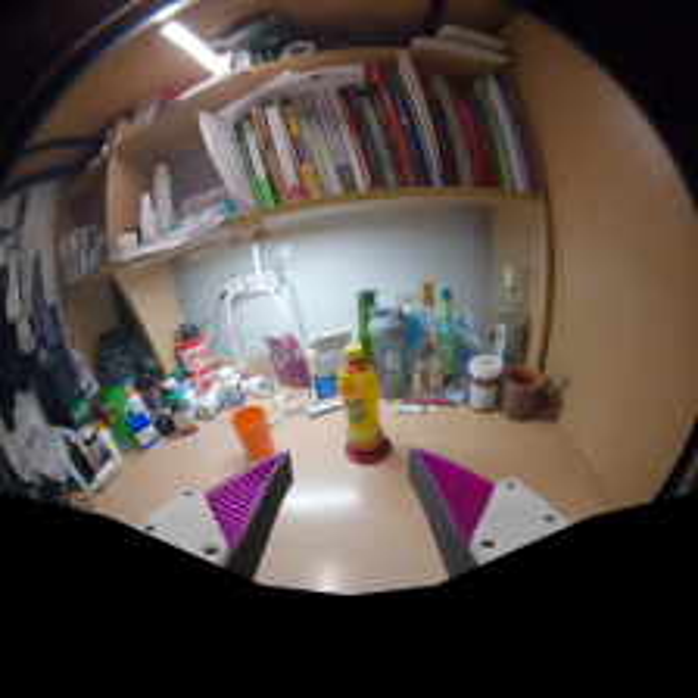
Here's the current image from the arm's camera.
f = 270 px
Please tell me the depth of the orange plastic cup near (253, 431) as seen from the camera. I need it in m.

Around 0.482 metres.

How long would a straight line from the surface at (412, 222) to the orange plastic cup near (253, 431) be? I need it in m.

About 0.727 metres, straight-line.

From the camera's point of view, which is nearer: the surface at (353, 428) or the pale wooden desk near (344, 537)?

That would be the pale wooden desk near (344, 537).

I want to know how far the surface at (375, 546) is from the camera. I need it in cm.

About 31.7 centimetres from the camera.

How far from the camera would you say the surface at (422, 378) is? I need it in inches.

24.8 inches, roughly.

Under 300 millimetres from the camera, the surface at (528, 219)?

no

